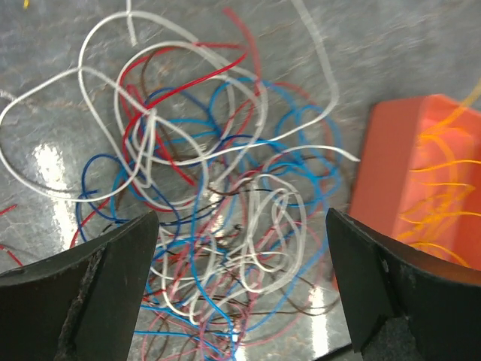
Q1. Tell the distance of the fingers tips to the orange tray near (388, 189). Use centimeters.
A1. The gap is 16.8 centimeters.

